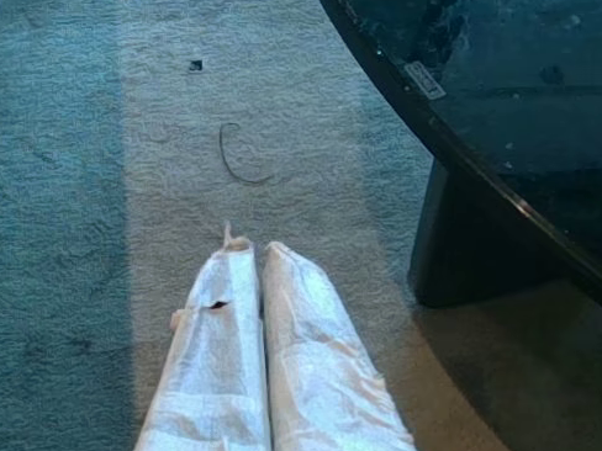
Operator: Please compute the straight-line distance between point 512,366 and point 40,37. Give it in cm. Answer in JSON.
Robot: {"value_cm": 72.1}
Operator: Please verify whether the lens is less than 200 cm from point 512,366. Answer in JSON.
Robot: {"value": true}
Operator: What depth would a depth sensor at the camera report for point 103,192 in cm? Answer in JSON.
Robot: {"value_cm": 92.6}
